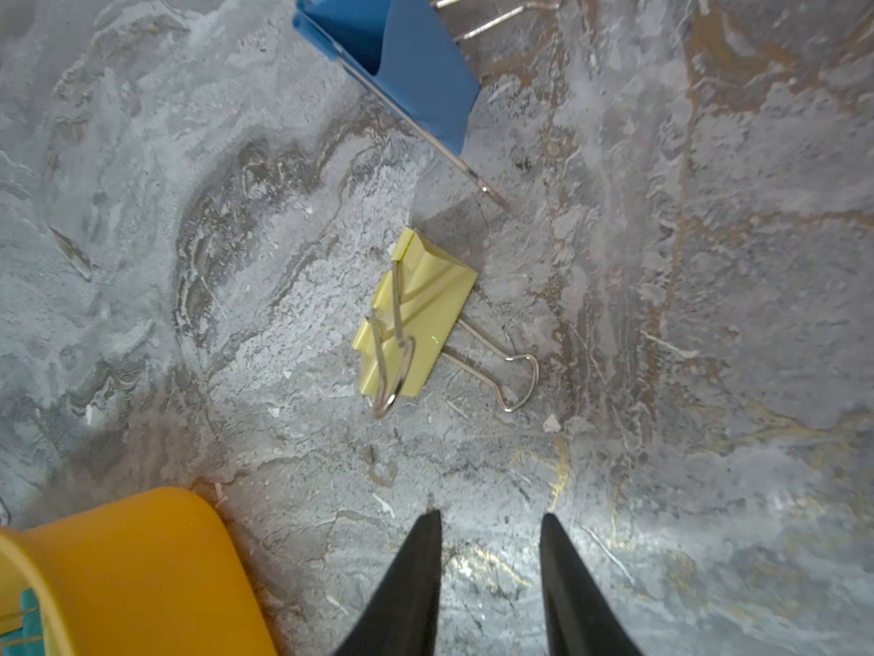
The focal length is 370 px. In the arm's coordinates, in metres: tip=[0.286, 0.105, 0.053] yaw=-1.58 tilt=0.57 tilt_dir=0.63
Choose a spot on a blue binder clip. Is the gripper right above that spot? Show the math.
Blue binder clip: pixel (389, 39)
Going straight down, the gripper lands at: (532, 472)
Offset right in the picture ≈ -0.023 m
Offset up in the picture ≈ 0.115 m
Picture right, in the arm's axes = (cos(yaw), sin(yaw)) = (cos(-1.58), sin(-1.58)) = (-0.009, -1.000)
Picture up, in the arm's axes = (-sin(yaw), cos(yaw)) = (1.000, -0.009)
Move = offset right * picture right + offset up * picture up = -0.023 * (-0.009, -1.000) + 0.115 * (1.000, -0.009) = (0.115, 0.022) m
Goal = tip + move = (0.286, 0.105) + (0.115, 0.022) = (0.401, 0.127) m
Distance to move = sqrt(0.115^2 + 0.022^2) = 0.117 m
Lined up (within 0.02 m)? 0.117 >= 0.02, so no
